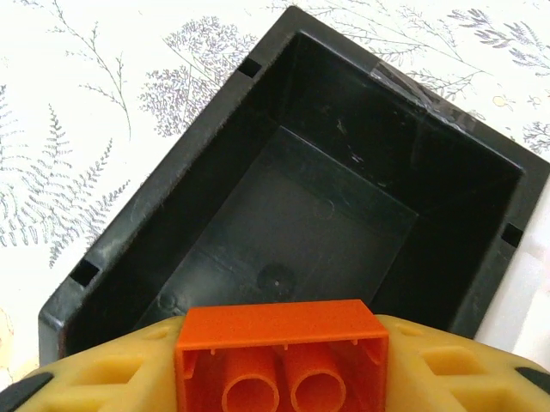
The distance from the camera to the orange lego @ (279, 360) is 0.08 m.
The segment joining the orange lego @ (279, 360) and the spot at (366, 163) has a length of 0.13 m.
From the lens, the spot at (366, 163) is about 0.19 m away.
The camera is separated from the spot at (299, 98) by 0.17 m.
